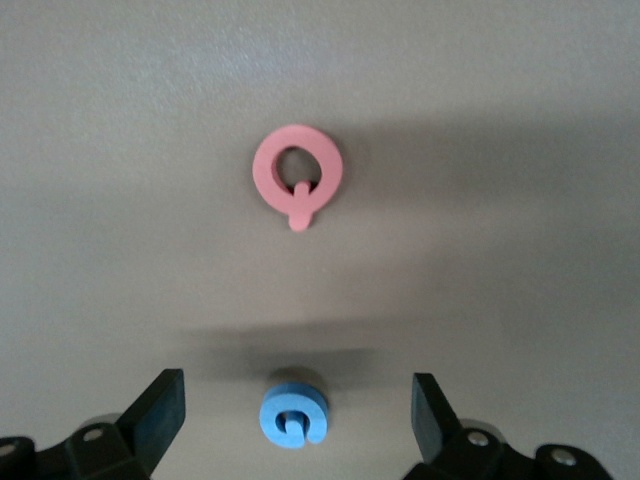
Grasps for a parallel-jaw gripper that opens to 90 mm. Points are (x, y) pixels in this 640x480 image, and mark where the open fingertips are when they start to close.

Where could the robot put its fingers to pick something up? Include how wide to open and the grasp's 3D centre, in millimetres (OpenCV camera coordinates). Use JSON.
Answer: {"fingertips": [[239, 401], [351, 423]], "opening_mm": 54, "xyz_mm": [-13, 80, 183]}

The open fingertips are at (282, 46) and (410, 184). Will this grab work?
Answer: No

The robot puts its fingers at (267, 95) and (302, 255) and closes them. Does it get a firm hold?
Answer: Yes

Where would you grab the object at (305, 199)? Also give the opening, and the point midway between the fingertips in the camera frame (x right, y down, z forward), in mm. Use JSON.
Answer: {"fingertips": [[244, 117], [348, 224]], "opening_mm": 56, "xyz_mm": [-9, -27, 148]}

